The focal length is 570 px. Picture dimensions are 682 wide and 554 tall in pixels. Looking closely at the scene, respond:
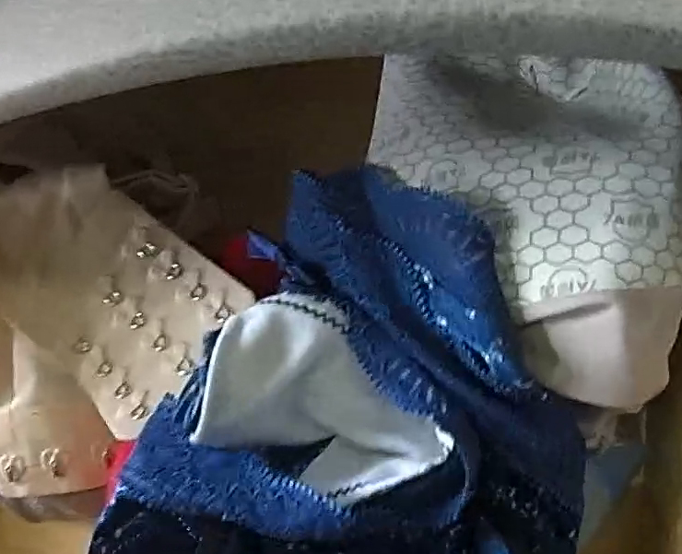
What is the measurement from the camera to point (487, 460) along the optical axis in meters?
0.099

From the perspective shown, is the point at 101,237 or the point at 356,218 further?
the point at 101,237

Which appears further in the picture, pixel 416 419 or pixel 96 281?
pixel 96 281

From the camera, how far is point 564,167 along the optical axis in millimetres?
111

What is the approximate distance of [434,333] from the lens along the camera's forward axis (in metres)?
0.104

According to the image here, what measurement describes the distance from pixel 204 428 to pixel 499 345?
56 millimetres

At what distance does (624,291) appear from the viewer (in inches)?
4.01

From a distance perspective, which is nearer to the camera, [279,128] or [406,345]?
[406,345]

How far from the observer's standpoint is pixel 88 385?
0.164m

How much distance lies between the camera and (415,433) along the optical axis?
0.330ft

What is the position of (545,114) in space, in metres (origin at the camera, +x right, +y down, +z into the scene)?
(0.045, -0.038, 0.119)

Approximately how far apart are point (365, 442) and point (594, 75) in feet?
0.318

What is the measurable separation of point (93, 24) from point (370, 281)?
0.069 m

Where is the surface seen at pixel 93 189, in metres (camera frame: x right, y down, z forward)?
(-0.079, -0.030, 0.170)

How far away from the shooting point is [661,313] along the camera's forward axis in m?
0.103

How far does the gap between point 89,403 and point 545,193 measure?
14.5cm

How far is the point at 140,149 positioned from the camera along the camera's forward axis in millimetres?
192
